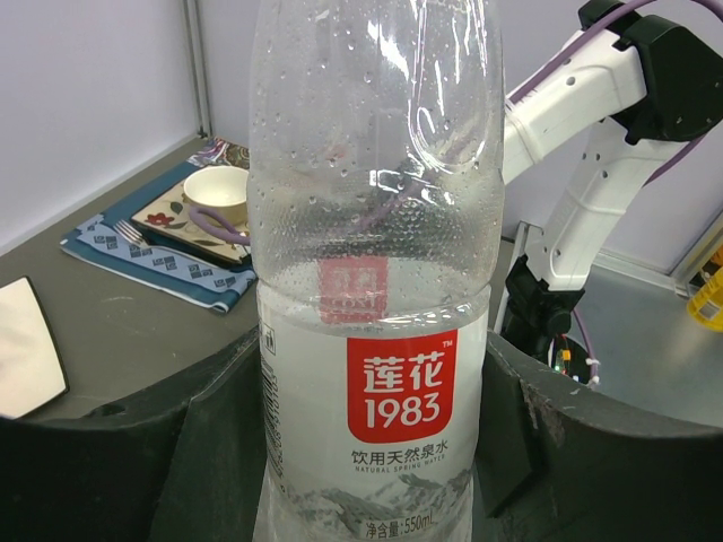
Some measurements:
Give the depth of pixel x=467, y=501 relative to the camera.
Close to 114 mm.
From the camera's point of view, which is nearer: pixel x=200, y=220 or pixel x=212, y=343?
I'd say pixel x=212, y=343.
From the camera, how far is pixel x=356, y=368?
Somewhere near 89 mm.
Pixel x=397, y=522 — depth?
I'd say 99 mm.
